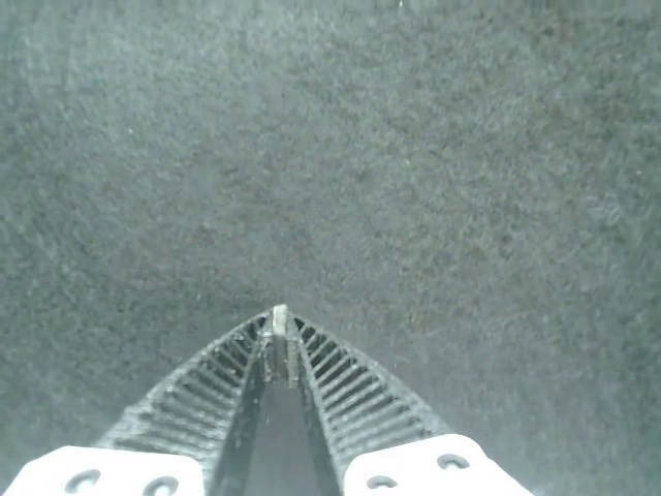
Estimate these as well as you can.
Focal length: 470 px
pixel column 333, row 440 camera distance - 8.2cm
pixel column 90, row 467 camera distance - 6.8cm
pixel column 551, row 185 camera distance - 13.6cm
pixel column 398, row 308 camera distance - 13.4cm
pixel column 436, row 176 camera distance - 13.6cm
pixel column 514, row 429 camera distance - 13.4cm
